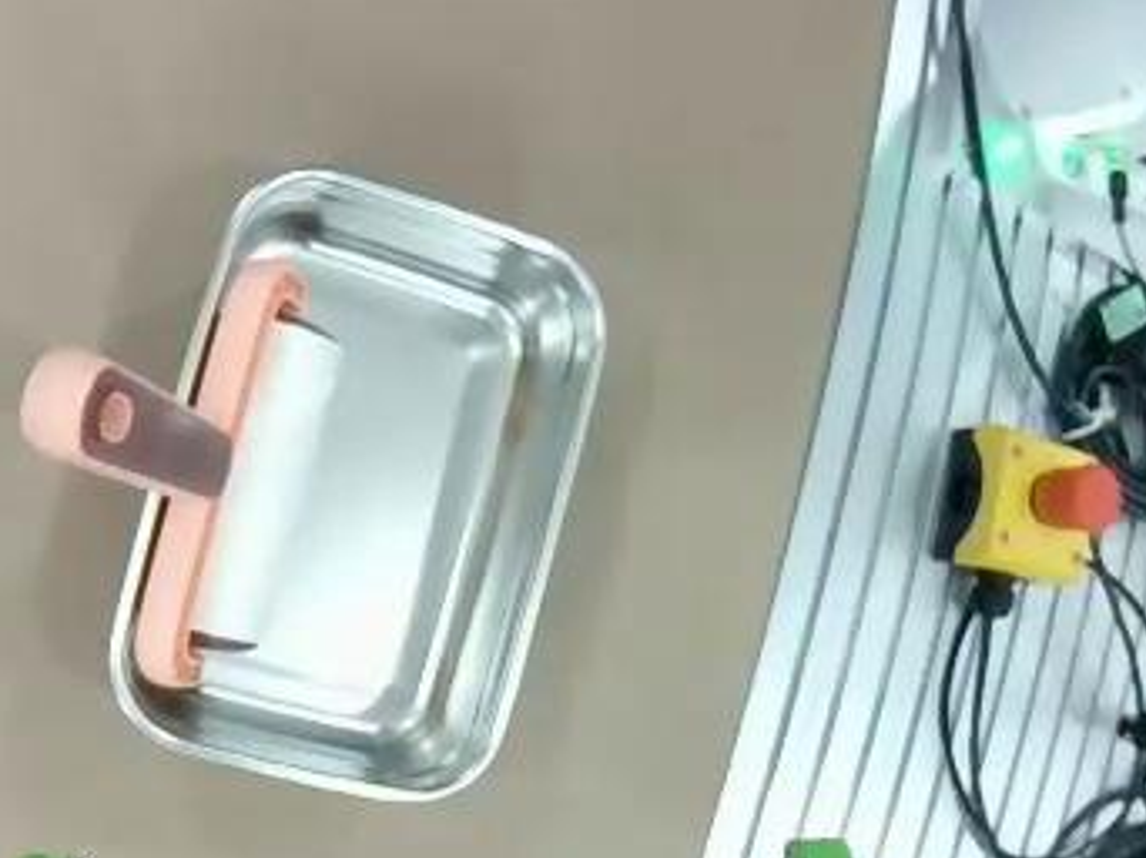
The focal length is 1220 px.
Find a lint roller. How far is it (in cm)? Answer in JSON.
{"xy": [206, 588], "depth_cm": 36.5}
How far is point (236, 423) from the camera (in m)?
0.353
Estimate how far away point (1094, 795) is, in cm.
71.2
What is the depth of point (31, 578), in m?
0.397
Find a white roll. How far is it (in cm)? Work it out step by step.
Location: (279, 437)
Edge pixels: (227, 645), (307, 326)
Span in the image = √((307 - 227)² + (645 - 326)²) = 329 px
Actual span ≈ 10.1 cm
Depth = focal length · actual span / span in the image = 1220 · 10.1 / 329 = 37.5 cm
